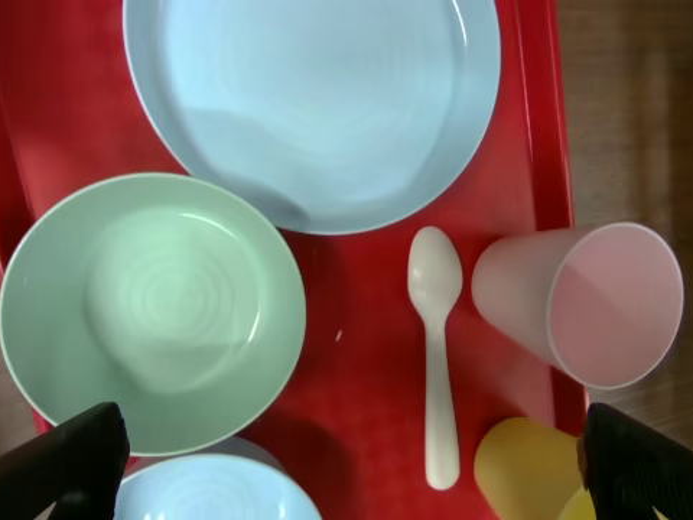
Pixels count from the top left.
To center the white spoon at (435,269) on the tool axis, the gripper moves 1.8 in to the right and 2.0 in down.
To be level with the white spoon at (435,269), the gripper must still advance 6.6 in.
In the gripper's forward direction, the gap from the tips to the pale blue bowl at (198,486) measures 3.5 in.
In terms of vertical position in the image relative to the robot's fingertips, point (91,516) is further down.
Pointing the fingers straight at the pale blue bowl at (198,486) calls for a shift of 3.1 in to the left and 5.2 in down.
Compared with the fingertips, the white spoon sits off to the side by 1.8 in to the right.
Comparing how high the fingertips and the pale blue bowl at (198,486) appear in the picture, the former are higher.
